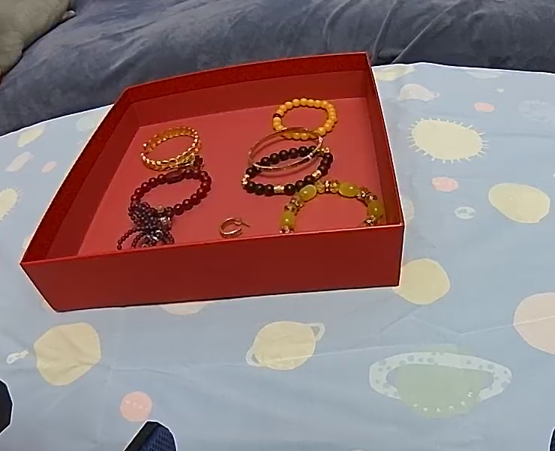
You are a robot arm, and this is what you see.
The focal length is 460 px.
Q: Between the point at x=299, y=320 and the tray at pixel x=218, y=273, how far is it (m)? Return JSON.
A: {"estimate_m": 0.054}
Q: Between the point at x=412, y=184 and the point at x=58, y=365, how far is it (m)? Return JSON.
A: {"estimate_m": 0.278}
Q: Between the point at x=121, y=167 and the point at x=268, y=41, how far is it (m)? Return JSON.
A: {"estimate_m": 0.549}
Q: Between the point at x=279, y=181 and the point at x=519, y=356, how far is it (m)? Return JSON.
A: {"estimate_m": 0.217}
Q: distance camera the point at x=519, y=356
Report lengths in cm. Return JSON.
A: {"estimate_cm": 21.8}
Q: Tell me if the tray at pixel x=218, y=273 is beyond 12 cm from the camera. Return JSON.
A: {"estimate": true}
